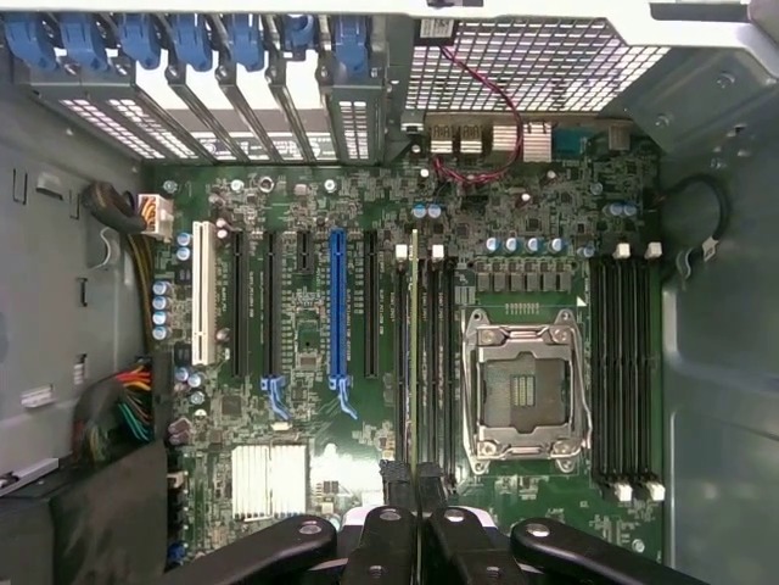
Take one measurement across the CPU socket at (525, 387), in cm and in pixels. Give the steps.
Actual span ≈ 8.4 cm
Edge pixels: (523, 325), (528, 459)
Apparent span = √((528 − 523)² + (459 − 325)²) = 134 px
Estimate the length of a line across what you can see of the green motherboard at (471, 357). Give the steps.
Actual span ≈ 30.3 cm
Edge pixels: (177, 362), (657, 355)
Apparent span = √((657 − 177)² + (362 − 355)²) = 480 px
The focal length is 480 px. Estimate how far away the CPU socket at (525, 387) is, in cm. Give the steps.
Depth = focal length × actual span / apparent span = 480 × 8.4 / 134 = 30.1 cm
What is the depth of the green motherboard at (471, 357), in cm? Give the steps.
Depth = focal length × actual span / apparent span = 480 × 30.3 / 480 = 30.3 cm
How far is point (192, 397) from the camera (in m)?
0.30
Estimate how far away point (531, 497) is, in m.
0.30
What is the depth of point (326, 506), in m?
0.30
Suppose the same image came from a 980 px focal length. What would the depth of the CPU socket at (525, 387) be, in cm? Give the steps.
Depth = focal length × actual span / apparent span = 980 × 8.4 / 134 = 61.4 cm
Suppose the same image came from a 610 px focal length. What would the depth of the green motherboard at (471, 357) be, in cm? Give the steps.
Depth = focal length × actual span / apparent span = 610 × 30.3 / 480 = 38.5 cm
